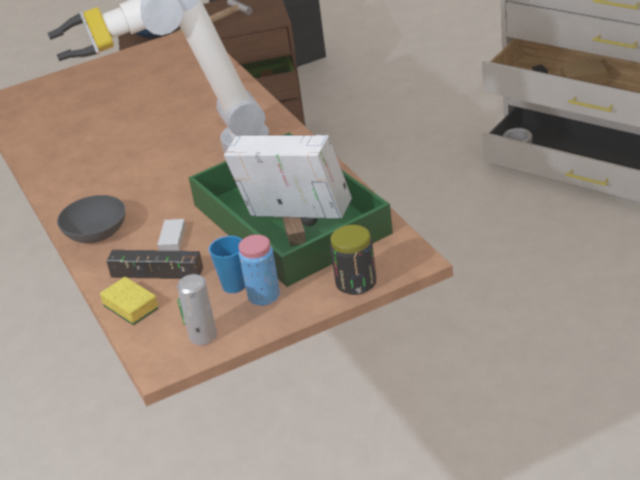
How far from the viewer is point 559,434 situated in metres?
3.089

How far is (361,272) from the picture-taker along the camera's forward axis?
88.91 inches

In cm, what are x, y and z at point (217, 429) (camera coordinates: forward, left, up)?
(324.8, 27.9, -51.7)

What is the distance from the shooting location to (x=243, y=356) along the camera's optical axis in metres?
2.201

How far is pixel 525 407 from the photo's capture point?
3.180 m

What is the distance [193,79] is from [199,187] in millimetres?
629

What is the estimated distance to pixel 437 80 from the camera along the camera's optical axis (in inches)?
182.77

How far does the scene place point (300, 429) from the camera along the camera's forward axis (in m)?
3.212

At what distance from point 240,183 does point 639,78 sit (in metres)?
1.965

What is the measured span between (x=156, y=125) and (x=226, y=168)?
384 mm

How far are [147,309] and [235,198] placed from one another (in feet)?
1.319

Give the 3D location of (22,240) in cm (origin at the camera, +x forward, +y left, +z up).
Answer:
(409.0, 102.1, -0.2)

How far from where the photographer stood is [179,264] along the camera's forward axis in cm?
237.6

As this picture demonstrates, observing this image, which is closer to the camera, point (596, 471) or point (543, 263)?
point (596, 471)

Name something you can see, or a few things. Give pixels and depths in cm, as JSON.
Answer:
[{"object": "bowl", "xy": [92, 218], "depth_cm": 259.7}, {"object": "block", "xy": [294, 231], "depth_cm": 242.6}]

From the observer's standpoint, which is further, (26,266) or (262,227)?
(26,266)

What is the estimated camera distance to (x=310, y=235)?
2.463 metres

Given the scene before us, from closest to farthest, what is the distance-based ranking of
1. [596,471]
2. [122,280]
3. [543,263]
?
[122,280] → [596,471] → [543,263]
